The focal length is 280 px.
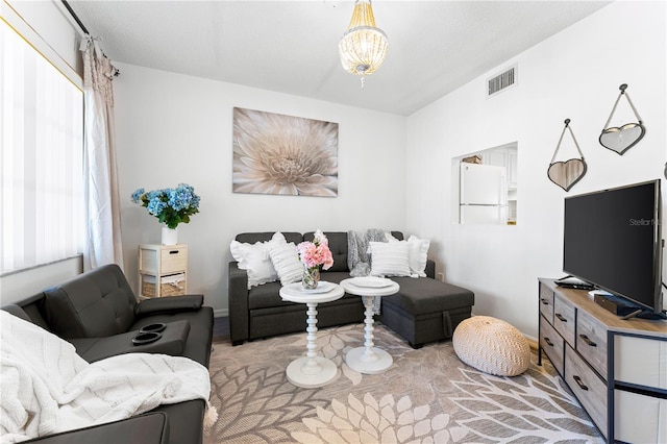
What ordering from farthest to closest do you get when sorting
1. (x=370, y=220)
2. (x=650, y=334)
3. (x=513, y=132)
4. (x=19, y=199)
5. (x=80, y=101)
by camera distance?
(x=370, y=220), (x=513, y=132), (x=80, y=101), (x=19, y=199), (x=650, y=334)

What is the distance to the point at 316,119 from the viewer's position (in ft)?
12.3

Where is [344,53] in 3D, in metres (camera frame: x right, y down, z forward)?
(0.07, -1.10, 1.84)

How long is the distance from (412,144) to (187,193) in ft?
10.3

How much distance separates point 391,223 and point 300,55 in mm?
2531

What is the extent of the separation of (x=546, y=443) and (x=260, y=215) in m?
3.13

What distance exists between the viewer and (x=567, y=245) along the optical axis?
2137 millimetres

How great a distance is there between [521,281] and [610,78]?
5.80ft

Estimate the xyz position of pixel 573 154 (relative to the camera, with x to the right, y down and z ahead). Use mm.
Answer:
(1965, -550, 2311)

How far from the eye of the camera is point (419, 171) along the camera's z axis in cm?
409

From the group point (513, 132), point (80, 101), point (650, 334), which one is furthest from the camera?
point (513, 132)

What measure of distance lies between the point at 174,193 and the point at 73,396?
1.91 meters

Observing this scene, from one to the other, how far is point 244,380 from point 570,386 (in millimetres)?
2137

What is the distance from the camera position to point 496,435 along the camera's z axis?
154cm

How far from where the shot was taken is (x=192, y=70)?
120 inches

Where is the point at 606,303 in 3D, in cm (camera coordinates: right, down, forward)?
(153, 46, 158)

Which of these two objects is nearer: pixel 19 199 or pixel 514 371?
pixel 19 199

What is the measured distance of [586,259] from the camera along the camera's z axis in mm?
1897

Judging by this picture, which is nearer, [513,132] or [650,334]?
[650,334]

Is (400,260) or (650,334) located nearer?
(650,334)

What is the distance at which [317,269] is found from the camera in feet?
7.13

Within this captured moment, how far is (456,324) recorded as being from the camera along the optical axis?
8.68 feet

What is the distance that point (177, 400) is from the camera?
3.68 feet
